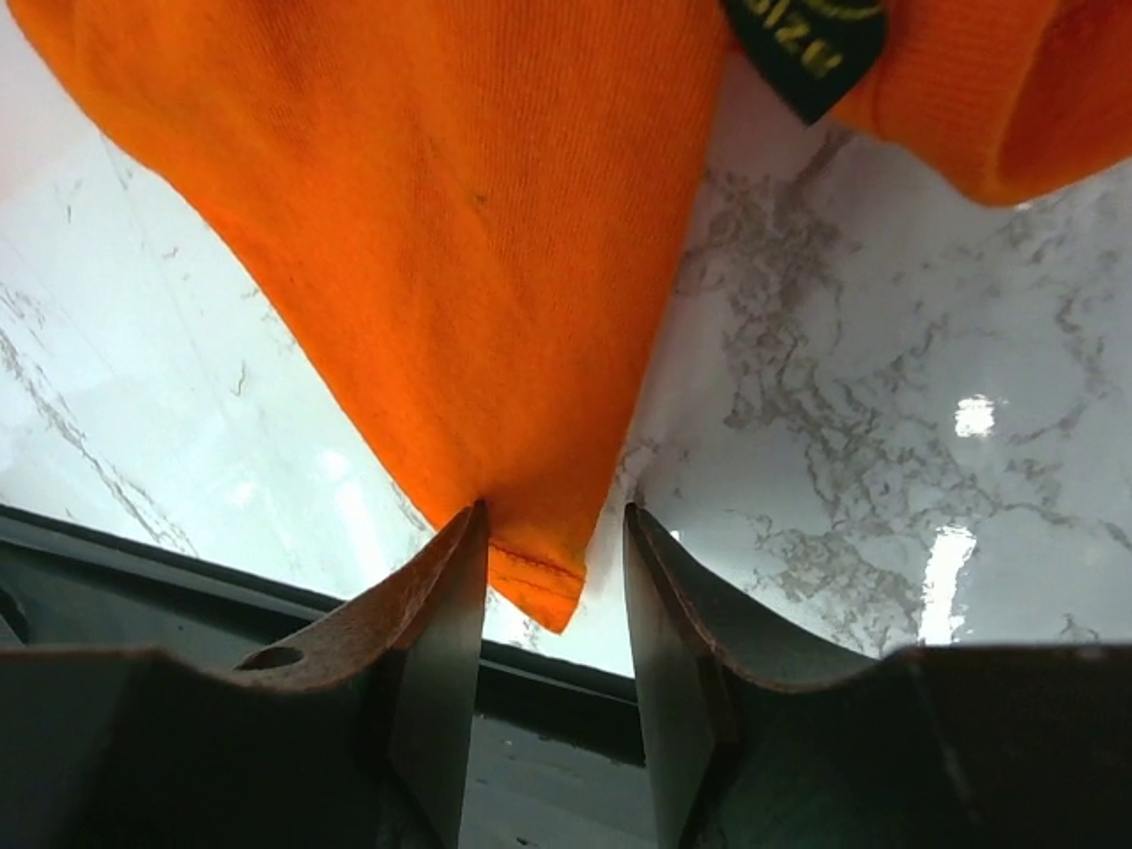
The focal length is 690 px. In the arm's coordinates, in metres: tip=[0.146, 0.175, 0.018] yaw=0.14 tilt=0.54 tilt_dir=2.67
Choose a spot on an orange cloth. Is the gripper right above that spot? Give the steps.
Orange cloth: pixel (450, 184)
Spot straight below the gripper: (557, 517)
Error right in the image ≈ -0.017 m
Error up in the image ≈ 0.069 m
Image right, in the arm's axes = (cos(yaw), sin(yaw)) = (cos(0.14), sin(0.14)) = (0.990, 0.140)
Image up, in the arm's axes = (-sin(yaw), cos(yaw)) = (-0.140, 0.990)
Move = error right × image right + error up × image up = -0.017 × (0.990, 0.140) + 0.069 × (-0.140, 0.990) = (-0.026, 0.066) m
Goal = tip + move = (0.146, 0.175) + (-0.026, 0.066) = (0.120, 0.241) m
Length of the move = √((-0.026)² + 0.066²) = 0.071 m
Lined up (within 0.02 m)? 0.071 ≥ 0.02, so no
